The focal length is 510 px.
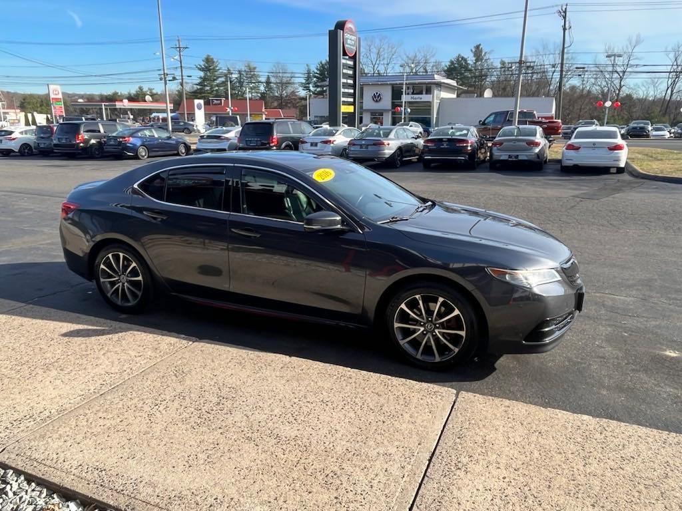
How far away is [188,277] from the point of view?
179 inches

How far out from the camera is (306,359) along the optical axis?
383cm

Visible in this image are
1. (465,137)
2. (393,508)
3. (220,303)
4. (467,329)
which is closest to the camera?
(393,508)

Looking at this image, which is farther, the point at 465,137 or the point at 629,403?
the point at 465,137

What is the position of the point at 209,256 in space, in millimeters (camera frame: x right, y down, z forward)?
(-1132, 9, 4379)

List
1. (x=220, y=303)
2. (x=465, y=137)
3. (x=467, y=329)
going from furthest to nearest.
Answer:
1. (x=465, y=137)
2. (x=220, y=303)
3. (x=467, y=329)

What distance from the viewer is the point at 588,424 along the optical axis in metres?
3.00

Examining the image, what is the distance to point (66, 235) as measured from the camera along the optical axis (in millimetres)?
5121

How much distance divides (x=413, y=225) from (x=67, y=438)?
106 inches

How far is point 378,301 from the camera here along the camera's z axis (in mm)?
3850

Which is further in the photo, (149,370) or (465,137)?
(465,137)

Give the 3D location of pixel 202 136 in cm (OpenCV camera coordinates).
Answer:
(-664, -569, 2434)

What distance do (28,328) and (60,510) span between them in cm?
250

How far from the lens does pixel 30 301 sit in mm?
5246

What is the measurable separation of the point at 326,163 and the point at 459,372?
7.21ft

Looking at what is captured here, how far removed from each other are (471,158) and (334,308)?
49.8ft

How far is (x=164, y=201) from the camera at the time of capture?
4.66 meters

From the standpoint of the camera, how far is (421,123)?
6041cm

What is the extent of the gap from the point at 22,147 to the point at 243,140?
50.1 ft

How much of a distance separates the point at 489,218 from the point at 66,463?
141 inches

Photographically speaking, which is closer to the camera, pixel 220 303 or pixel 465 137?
pixel 220 303

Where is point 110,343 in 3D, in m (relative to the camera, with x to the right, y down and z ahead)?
(-1.83, 0.70, 4.04)

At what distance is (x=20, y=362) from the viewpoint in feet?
12.2
